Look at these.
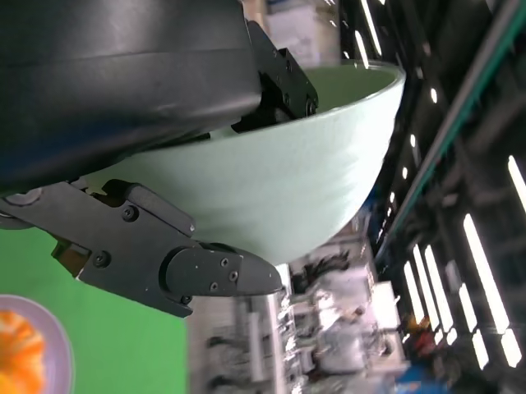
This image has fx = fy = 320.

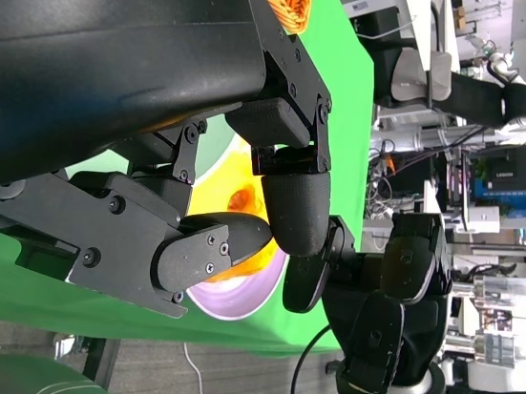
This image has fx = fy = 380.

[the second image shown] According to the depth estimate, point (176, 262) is 0.10m from the camera.
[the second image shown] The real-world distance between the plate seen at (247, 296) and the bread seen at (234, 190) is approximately 0.12m.
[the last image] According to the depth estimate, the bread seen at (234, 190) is 0.32m from the camera.
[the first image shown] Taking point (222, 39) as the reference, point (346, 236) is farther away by 5.95m.
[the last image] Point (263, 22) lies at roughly 0.11m from the camera.
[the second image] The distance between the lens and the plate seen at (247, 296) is 0.38m.
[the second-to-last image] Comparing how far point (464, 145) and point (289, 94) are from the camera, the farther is point (464, 145).
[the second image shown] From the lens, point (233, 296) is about 0.37m away.
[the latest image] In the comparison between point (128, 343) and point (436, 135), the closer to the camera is point (128, 343).
